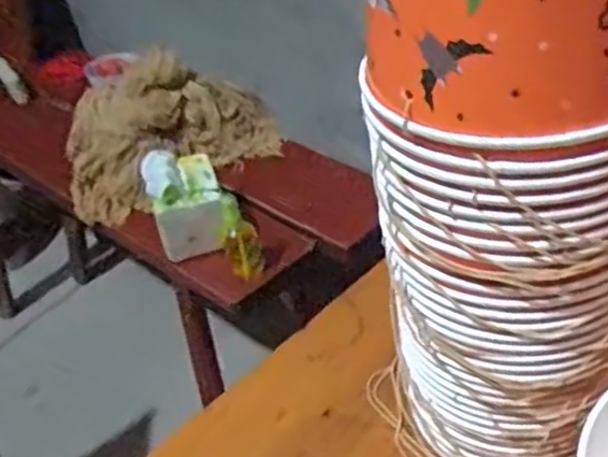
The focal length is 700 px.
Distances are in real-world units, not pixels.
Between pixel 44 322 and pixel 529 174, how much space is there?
5.362 ft

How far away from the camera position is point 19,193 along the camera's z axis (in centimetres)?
168.8

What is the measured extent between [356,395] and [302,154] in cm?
82.5

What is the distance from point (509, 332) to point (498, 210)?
83 millimetres

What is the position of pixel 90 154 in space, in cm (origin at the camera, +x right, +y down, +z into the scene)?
(-29.8, -10.1, 112.8)

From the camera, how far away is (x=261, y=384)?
0.57m

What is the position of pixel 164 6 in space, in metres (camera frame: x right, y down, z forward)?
(-0.192, -0.320, 1.140)

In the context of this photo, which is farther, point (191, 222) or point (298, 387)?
point (191, 222)

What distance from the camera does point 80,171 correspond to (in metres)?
1.13

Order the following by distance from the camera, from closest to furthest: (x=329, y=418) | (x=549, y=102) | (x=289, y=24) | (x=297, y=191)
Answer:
(x=549, y=102) < (x=329, y=418) < (x=289, y=24) < (x=297, y=191)

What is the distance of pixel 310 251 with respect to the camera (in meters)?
1.02

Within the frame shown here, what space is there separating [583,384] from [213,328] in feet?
2.48

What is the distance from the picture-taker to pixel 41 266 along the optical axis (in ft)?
5.78

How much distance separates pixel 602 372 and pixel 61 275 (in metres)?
1.59

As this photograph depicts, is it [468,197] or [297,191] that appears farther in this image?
[297,191]

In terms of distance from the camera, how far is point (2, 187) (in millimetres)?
1668

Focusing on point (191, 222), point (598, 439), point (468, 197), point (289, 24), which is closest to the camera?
point (468, 197)

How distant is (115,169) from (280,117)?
288 mm

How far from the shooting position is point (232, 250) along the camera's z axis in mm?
988

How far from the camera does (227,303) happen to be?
1022mm

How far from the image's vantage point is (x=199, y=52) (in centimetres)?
117.8

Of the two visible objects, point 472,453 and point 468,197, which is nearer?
point 468,197

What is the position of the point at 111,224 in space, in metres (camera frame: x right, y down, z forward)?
(-0.280, -0.001, 1.149)
